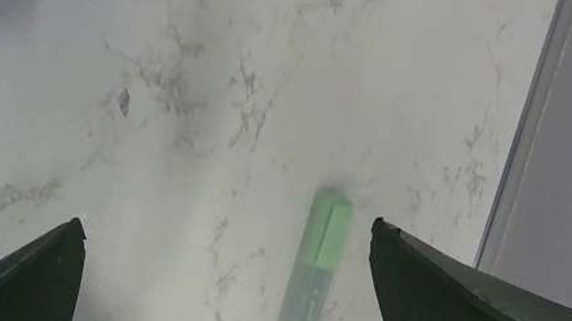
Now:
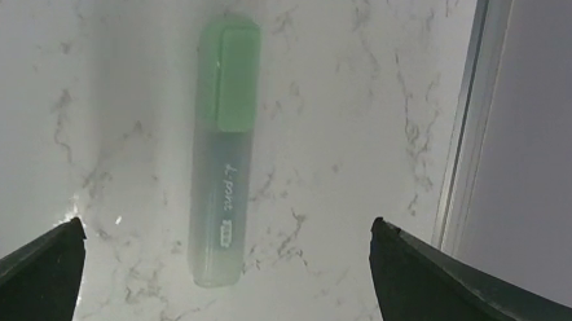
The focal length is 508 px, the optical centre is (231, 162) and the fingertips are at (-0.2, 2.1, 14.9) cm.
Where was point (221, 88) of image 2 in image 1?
[325, 239]
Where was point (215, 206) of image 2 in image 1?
[299, 317]
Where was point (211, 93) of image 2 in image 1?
[315, 240]
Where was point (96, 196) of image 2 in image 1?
[223, 292]
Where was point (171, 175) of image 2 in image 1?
[272, 288]
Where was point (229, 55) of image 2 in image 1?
[334, 219]
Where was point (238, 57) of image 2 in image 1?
[339, 222]
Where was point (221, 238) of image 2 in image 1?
out of view
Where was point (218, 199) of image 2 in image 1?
[302, 312]
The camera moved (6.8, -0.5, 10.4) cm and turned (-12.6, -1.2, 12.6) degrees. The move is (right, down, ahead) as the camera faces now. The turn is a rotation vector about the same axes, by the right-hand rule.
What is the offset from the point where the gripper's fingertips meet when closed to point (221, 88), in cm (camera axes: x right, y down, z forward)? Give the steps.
Match in image 1: (325, 239)
Lens distortion: small
With the camera's turn undone = (325, 239) rotated by (12.6, 1.2, -12.6) degrees = (338, 104)
Disparity in x = 338 - 221 = 117 px
Pixels from centre = 338 - 231 = 107 px
Depth = (focal length * move right - pixels from centre * move ahead) / disparity = (508 * 6.8 - 107 * 10.4) / 117 = (3454.4 - 1112.8) / 117 = 2341.6 / 117 = 20.0 cm
Right of the camera = (x - centre x) * depth / focal length = (221 - 231) * 20.0 / 508 = -0.4 cm
Down from the camera = (y - centre y) * depth / focal length = (88 - 162) * 20.0 / 508 = -2.9 cm
From the fingertips = (right, down, depth) - fingertips = (-0.4, -2.9, 20.0) - (-0.2, 2.1, 14.9) = (-0.2, -5.0, 5.1) cm
Would closing now pinch that exact spot? no
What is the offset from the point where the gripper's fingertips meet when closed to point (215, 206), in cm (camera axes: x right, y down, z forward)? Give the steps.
Match in image 1: (299, 317)
Lens distortion: small
With the camera's turn undone = (299, 317) rotated by (12.6, 1.2, -12.6) degrees = (326, 183)
Disparity in x = 326 - 215 = 111 px
Pixels from centre = 326 - 231 = 95 px
Depth = (focal length * move right - pixels from centre * move ahead) / disparity = (508 * 6.8 - 95 * 10.4) / 111 = (3454.4 - 988) / 111 = 2466.4 / 111 = 22.2 cm
Right of the camera = (x - centre x) * depth / focal length = (215 - 231) * 22.2 / 508 = -0.7 cm
Down from the camera = (y - centre y) * depth / focal length = (206 - 162) * 22.2 / 508 = 1.9 cm
From the fingertips = (right, down, depth) - fingertips = (-0.7, 1.9, 22.2) - (-0.2, 2.1, 14.9) = (-0.5, -0.2, 7.3) cm
Would closing now pinch that exact spot? no
